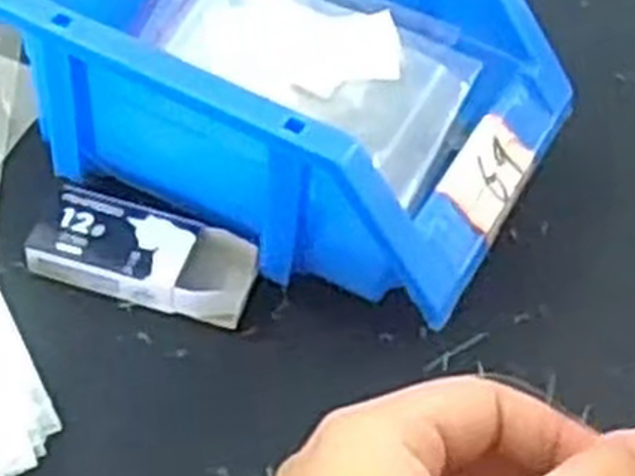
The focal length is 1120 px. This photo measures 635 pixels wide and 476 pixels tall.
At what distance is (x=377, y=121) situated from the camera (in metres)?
0.396

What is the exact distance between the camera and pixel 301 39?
407 mm

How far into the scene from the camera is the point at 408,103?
0.397 metres

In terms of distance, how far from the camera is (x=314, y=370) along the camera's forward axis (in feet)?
1.230

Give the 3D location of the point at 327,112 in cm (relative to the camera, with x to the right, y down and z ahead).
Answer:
(0.4, -4.4, 39.3)

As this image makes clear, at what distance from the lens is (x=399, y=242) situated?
346 millimetres

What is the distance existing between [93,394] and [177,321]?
0.041 m

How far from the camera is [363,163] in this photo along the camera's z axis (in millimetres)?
336

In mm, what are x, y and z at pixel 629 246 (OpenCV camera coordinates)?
(117, 3, 426)

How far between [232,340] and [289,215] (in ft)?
0.164

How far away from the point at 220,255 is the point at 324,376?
0.183ft

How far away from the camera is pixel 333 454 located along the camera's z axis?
271 millimetres

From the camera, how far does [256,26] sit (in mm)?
410

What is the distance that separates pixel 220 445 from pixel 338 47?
0.486ft

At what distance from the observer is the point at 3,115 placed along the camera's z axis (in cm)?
42.5

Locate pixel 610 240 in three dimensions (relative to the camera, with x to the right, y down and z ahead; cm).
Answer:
(11.0, 0.1, 42.6)

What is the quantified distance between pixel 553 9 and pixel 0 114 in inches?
9.97

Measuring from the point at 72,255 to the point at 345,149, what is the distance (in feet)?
0.348
